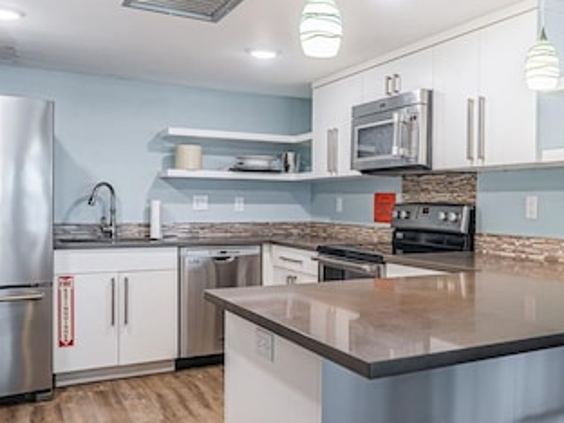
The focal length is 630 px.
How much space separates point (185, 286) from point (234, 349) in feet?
8.69

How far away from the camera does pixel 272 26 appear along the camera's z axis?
10.9 feet

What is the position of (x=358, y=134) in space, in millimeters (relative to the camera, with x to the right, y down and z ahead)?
(485, -477, 3855)

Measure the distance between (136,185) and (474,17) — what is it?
295 centimetres

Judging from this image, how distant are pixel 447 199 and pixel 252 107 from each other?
2.23 metres

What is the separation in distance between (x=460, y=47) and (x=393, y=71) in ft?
2.13

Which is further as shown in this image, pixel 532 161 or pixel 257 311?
pixel 532 161

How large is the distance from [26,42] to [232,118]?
1762 mm

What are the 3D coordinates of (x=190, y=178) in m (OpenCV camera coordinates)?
(-0.69, -0.26, 5.07)

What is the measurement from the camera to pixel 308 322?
1.37m

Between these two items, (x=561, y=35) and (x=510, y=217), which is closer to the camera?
(x=561, y=35)

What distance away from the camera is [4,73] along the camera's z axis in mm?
4614

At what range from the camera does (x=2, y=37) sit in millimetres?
3812

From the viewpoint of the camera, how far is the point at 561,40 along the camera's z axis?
104 inches

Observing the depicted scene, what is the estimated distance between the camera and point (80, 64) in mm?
4466

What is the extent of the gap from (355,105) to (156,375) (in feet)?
7.38

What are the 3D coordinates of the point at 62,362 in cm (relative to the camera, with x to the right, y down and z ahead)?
(-135, 94, 416)

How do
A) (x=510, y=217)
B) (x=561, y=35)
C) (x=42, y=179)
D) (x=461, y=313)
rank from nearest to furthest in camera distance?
1. (x=461, y=313)
2. (x=561, y=35)
3. (x=510, y=217)
4. (x=42, y=179)

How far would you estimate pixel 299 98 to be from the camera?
557 cm

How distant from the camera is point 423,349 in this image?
113 cm

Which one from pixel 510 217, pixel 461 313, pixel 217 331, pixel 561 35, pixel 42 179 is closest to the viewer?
pixel 461 313

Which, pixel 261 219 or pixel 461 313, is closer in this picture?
pixel 461 313

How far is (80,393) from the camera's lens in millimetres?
4061
